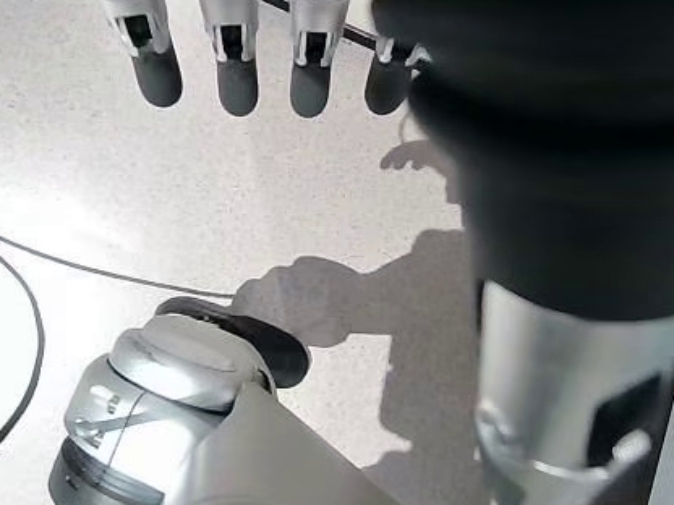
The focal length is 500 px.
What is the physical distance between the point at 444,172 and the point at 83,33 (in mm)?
511

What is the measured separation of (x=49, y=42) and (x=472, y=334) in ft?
2.181

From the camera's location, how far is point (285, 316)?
641mm

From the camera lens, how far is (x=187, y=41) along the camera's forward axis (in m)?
0.632

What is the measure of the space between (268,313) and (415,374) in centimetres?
21.3

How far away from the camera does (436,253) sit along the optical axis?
0.700m

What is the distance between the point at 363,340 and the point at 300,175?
0.772 feet

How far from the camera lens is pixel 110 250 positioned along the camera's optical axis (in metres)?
0.580

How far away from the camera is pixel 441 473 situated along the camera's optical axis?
2.231ft

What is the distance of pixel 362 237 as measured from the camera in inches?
26.58

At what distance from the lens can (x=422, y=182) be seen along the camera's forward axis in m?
0.705

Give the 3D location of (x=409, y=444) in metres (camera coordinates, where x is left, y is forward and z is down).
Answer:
(-0.090, 0.675, 0.251)

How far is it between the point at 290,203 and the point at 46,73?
1.141 ft

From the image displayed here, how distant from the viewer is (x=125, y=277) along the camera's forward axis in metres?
0.584

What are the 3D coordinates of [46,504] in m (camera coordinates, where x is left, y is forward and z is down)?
(0.338, 0.543, 0.293)

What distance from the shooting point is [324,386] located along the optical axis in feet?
2.160

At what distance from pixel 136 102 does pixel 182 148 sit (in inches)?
3.16

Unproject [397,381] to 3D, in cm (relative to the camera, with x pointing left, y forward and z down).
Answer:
(-7.6, 67.5, 17.0)
